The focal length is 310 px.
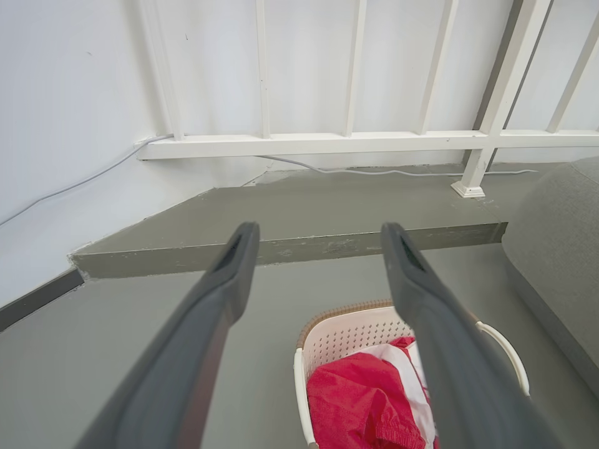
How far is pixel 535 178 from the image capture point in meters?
0.938

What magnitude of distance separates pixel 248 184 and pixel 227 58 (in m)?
0.354

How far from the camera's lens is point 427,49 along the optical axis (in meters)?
0.825

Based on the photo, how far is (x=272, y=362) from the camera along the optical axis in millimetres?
543

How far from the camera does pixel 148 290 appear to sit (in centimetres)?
66.2

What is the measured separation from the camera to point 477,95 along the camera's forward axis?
920 mm

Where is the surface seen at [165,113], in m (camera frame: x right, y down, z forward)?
(-0.283, -0.235, 0.634)

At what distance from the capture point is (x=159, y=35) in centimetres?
53.8

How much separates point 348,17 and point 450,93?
0.398 metres

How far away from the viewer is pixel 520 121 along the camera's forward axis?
3.071ft

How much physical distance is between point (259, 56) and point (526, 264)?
65.5cm

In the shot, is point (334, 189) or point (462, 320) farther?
point (334, 189)

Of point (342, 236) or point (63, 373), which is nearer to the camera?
point (63, 373)

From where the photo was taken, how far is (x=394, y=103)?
3.002ft

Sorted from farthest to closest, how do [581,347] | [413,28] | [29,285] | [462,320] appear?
[413,28] > [29,285] > [581,347] > [462,320]

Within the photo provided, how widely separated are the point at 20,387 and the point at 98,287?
21.8cm

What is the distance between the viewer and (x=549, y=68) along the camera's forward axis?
827 millimetres

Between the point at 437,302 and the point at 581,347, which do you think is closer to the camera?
the point at 437,302

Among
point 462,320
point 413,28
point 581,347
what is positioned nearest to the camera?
point 462,320

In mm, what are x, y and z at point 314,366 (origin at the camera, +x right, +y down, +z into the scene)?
(23, 219, 472)

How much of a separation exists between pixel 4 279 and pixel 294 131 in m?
0.758

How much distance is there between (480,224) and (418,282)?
79.5cm

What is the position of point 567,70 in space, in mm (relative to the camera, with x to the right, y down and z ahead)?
(793, -455, 824)
